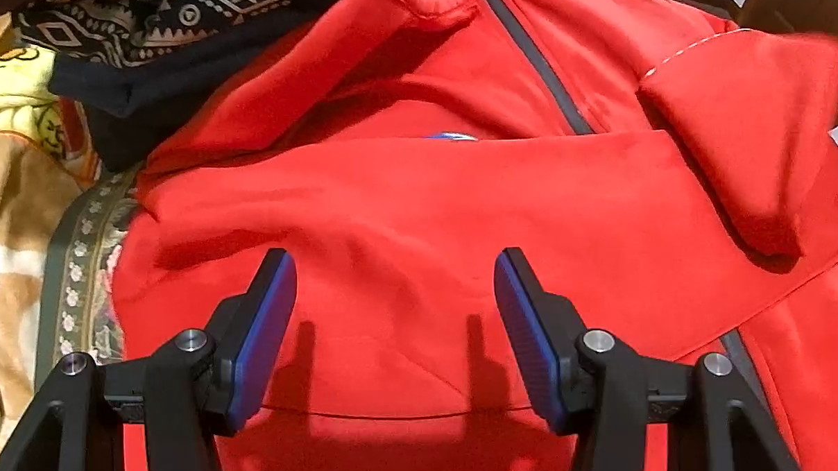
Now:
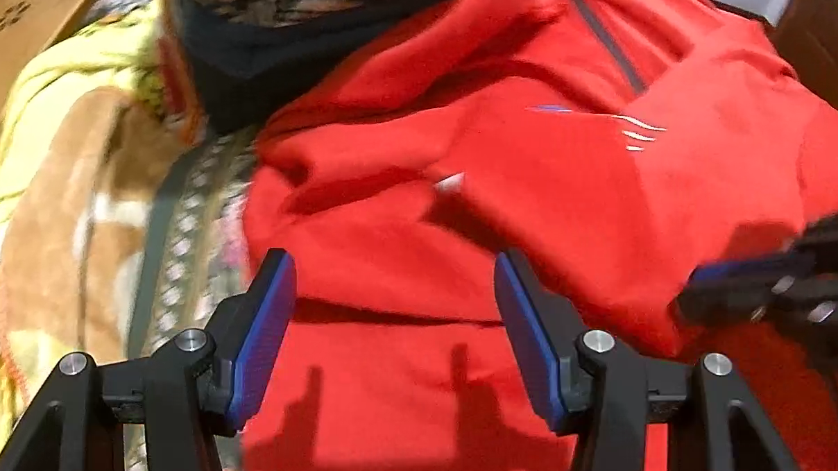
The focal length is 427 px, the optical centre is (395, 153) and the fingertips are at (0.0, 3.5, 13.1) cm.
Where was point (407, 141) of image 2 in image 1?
[272, 186]
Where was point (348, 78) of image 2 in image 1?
[208, 118]
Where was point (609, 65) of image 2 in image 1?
[525, 76]
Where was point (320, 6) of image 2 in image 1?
[169, 40]
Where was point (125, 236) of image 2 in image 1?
[23, 287]
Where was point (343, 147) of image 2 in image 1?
[208, 194]
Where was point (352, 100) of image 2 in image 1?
[214, 142]
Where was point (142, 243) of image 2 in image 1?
[39, 293]
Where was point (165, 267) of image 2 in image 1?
[61, 317]
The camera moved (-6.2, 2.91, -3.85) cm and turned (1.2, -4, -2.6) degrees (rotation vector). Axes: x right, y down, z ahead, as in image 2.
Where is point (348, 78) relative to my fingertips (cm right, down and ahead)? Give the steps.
In image 1: (208, 118)
Lens distortion: too large to triangulate
Depth by eye: about 28.3 cm
Right of the camera = (x - centre x) * depth / focal length = (348 - 395) * 28.3 / 427 = -3.1 cm
Down from the camera = (y - centre y) * depth / focal length = (78 - 153) * 28.3 / 427 = -5.0 cm
Offset = (right, down, depth) - fingertips = (-3.1, -5.0, 28.3) - (0.0, 3.5, 13.1) = (-3.1, -8.5, 15.2) cm
Between the fingers? no
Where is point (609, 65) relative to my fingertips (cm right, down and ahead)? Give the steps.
In image 1: (525, 76)
Lens distortion: too large to triangulate
Depth by eye: about 30.2 cm
Right of the camera: about 16.9 cm
Down from the camera: about -6.9 cm
Offset = (right, down, depth) - fingertips = (16.9, -6.9, 30.2) - (0.0, 3.5, 13.1) = (16.9, -10.4, 17.1) cm
Between the fingers? no
